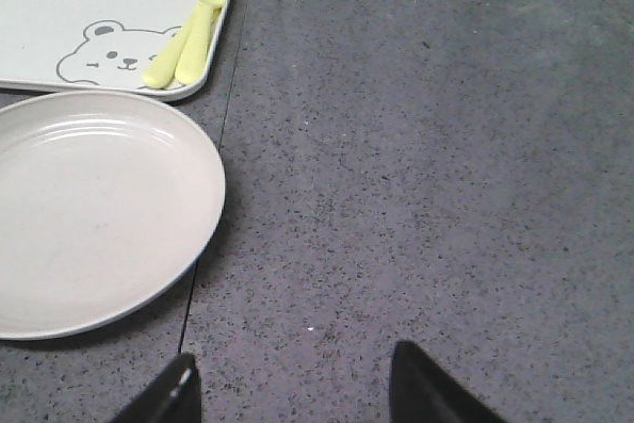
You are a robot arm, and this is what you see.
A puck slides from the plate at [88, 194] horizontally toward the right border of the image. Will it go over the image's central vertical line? Yes
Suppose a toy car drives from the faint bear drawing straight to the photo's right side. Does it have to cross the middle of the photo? Yes
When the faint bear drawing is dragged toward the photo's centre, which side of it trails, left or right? Left
